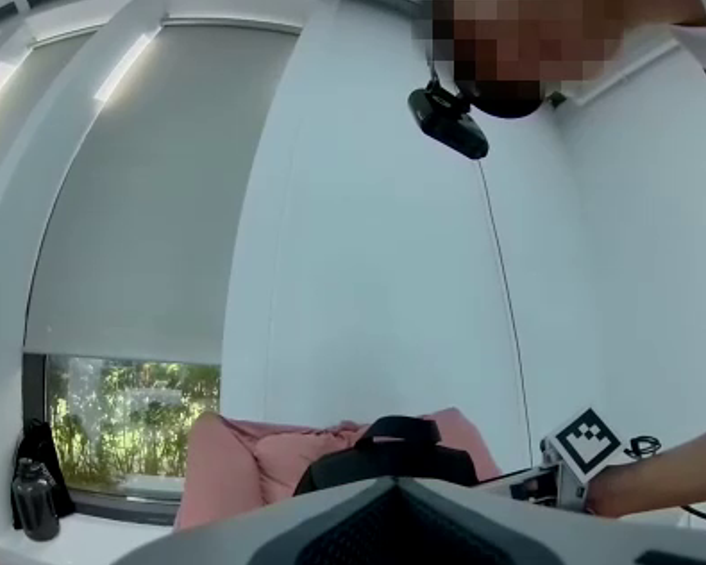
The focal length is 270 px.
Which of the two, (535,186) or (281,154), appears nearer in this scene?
(281,154)

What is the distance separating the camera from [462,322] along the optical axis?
729 millimetres

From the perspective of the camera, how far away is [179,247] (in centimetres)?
77.5

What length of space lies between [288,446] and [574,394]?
1062 mm

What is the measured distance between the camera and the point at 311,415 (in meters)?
0.560

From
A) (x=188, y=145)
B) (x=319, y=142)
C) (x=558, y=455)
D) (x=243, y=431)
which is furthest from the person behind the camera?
(x=188, y=145)

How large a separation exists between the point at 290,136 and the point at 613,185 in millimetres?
1477

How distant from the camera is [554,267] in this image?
93.3 centimetres

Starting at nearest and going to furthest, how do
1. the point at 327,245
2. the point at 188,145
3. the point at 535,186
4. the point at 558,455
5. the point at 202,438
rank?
the point at 558,455 → the point at 202,438 → the point at 327,245 → the point at 188,145 → the point at 535,186

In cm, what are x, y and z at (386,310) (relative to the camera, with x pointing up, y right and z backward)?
(-6.9, 8.6, -68.2)

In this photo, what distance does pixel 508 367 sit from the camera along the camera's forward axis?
2.392ft

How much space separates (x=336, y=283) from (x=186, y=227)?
20.46 inches

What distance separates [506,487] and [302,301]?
0.543 m

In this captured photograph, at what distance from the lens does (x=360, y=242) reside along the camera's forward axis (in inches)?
28.36

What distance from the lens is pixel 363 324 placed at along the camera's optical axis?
25.84 inches

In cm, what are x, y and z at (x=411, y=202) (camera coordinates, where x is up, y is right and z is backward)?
(24.3, 17.2, -80.6)

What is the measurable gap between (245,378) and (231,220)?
1.685 ft

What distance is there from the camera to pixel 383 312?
678mm

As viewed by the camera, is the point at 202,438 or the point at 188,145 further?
the point at 188,145

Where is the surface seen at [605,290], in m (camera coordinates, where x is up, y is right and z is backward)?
(0.021, 1.193, -0.981)

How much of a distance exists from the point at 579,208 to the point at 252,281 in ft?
5.082

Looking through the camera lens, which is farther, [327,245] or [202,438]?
[327,245]

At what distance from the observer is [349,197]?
0.753m
